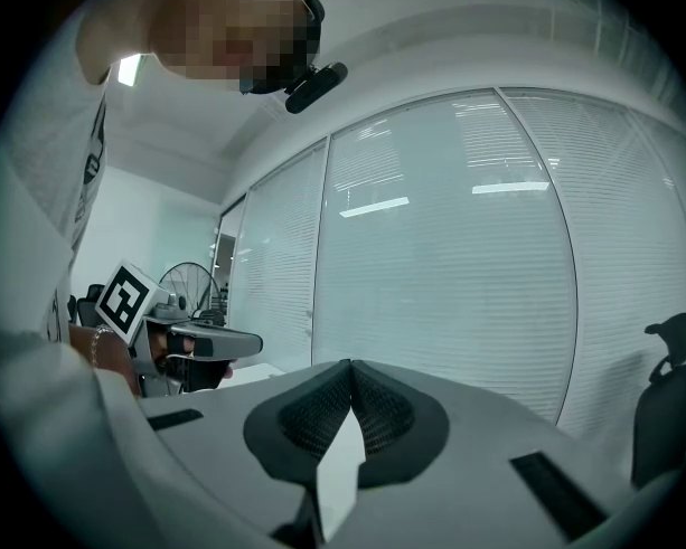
Is the point at (302,246) or the point at (335,328) the nearer one?

The point at (335,328)

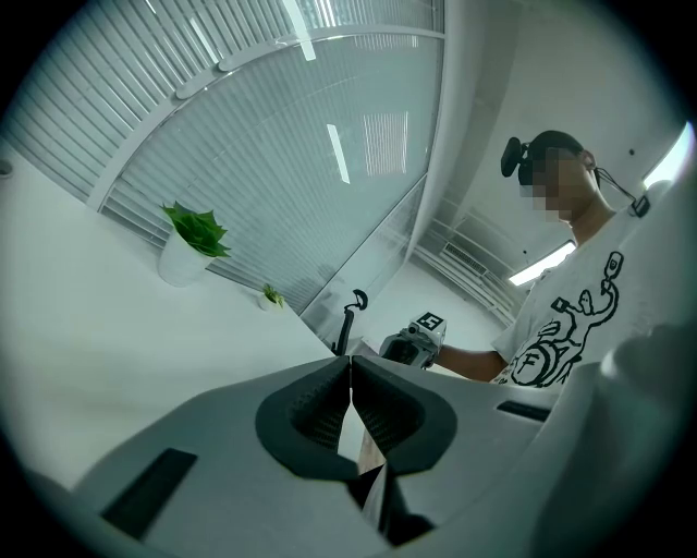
Is the point at (438,310) or the point at (321,152) the nearer one?

The point at (321,152)

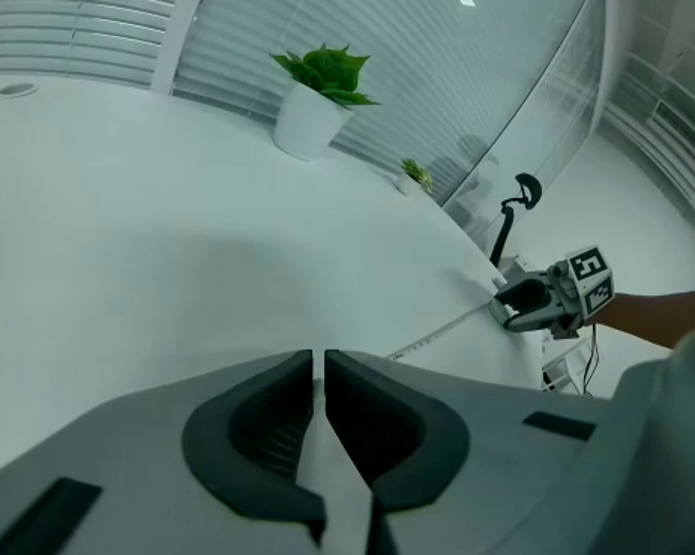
Is the point at (134,237) or the point at (255,243) the nearer one?

The point at (134,237)

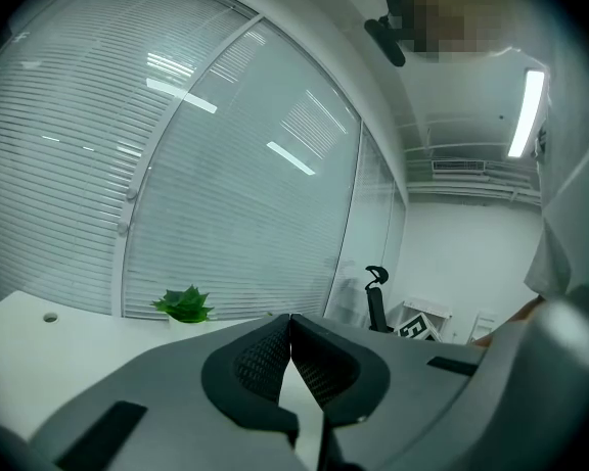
Is the point at (253,264) or the point at (182,217) the nearer one?

The point at (182,217)

